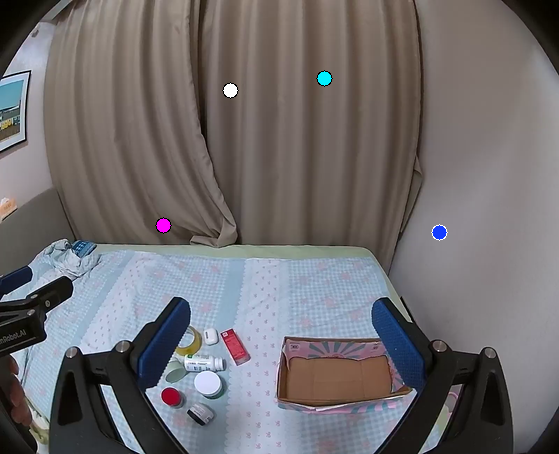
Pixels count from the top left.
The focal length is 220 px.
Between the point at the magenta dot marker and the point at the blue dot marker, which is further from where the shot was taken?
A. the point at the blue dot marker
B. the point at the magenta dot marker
B
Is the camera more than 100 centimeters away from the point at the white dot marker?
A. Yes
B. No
B
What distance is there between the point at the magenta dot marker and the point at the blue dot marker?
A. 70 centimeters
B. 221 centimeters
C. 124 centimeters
C
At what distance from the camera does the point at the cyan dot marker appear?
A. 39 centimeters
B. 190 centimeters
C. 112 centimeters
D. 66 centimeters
D
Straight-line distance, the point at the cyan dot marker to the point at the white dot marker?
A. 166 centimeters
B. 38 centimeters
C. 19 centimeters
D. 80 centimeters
B
